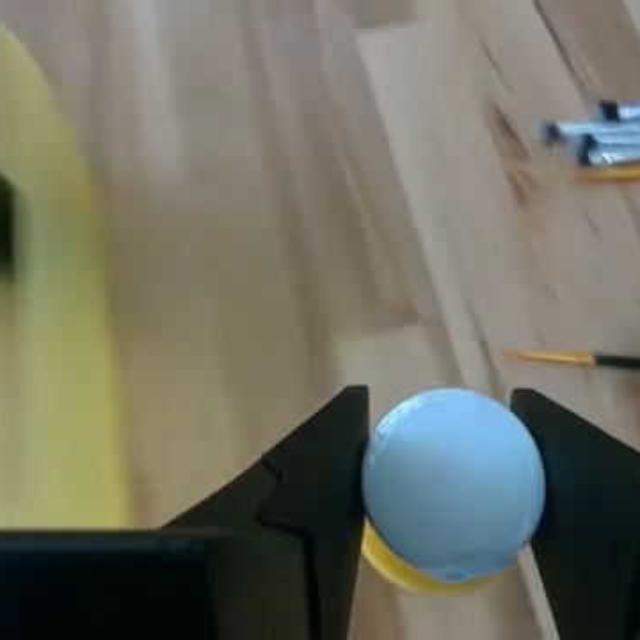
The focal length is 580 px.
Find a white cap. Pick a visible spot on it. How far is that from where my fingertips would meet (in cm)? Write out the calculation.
Where the fingertips would meet: at (446, 426), depth ~ 11.0 cm
White cap: at (454, 464), depth ~ 8.4 cm
Ahead = object depth - fingertip depth = 8.4 - 11.0 = -2.6 cm
Right of the fingertips ~ -0.1 cm
Down from the fingertips ~ 0.1 cm
Distance = sqrt(ahead**2 + right**2 + down**2) = sqrt((-2.6)**2 + (-0.1)**2 + 0.1**2) = 2.6 cm
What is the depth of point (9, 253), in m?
0.210
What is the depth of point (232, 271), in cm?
22.9
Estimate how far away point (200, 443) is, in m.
0.207
